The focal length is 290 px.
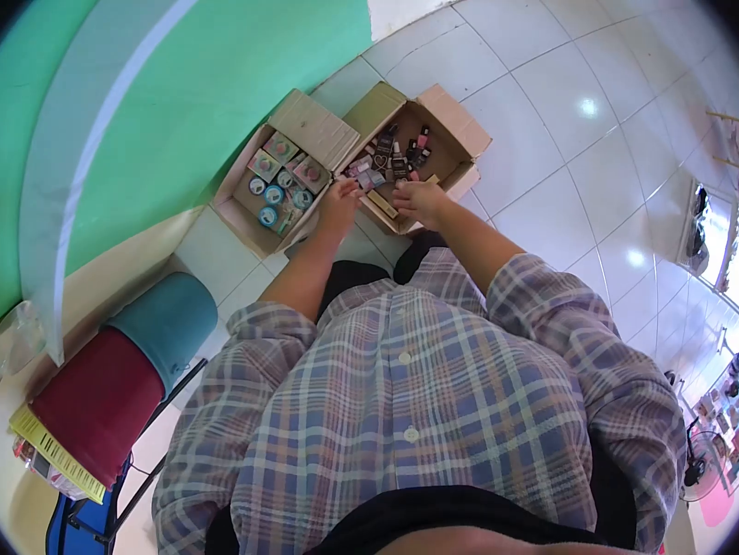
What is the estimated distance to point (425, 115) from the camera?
60.5 cm

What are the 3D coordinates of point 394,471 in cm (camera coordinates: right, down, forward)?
(1.9, 13.4, 16.4)

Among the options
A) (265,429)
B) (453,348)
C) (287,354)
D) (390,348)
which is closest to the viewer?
(265,429)

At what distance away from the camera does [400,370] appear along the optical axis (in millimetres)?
249

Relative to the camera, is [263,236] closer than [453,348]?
No

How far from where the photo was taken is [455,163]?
2.174ft

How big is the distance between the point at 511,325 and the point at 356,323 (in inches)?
7.30

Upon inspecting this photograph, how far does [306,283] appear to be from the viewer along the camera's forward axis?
42.2 centimetres

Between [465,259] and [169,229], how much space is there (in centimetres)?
73.6

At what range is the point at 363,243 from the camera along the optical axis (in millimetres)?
759

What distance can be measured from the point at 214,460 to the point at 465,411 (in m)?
0.195

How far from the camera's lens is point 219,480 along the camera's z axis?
0.144 metres

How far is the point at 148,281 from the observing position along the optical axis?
69.8 centimetres

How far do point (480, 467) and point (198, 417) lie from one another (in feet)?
0.796

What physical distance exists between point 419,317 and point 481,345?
92mm

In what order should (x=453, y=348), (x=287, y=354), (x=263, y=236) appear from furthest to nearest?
(x=263, y=236) → (x=287, y=354) → (x=453, y=348)

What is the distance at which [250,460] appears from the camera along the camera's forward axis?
153 millimetres

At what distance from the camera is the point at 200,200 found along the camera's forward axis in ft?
2.113

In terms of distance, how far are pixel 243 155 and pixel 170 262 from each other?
1.704 ft

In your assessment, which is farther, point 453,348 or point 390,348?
point 390,348

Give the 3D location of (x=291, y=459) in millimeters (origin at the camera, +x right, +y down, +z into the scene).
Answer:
(-56, 130, 168)

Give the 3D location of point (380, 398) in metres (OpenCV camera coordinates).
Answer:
(0.009, 0.101, 0.222)
